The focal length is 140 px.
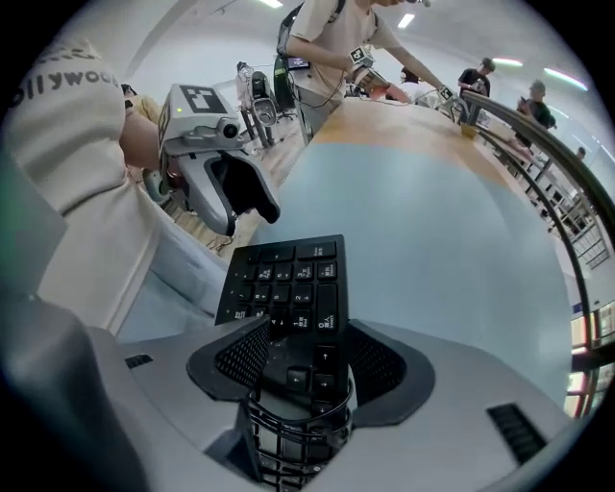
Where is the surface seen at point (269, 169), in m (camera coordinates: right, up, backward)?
(-0.503, 0.977, -1.654)

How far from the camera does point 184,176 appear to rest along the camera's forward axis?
0.117 metres

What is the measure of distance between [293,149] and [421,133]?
191.5 centimetres

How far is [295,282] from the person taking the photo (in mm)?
114

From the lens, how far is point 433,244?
0.569 ft

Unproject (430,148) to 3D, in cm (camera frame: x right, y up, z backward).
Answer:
(37.6, 30.7, -31.6)

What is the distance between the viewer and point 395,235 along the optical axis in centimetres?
18.8

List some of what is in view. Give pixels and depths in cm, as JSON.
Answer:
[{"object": "keyboard", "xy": [289, 283], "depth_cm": 11.4}]

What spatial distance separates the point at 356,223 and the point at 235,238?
130.5 centimetres

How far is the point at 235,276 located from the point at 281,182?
1565 mm

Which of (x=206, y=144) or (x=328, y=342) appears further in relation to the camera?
(x=206, y=144)

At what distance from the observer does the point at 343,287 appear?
0.106 metres

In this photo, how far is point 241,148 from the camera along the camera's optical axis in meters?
0.176

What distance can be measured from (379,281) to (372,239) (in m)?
0.058

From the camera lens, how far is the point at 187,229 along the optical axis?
4.449ft

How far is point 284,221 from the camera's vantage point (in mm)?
222

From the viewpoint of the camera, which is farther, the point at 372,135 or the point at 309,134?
the point at 309,134

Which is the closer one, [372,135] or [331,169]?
[331,169]
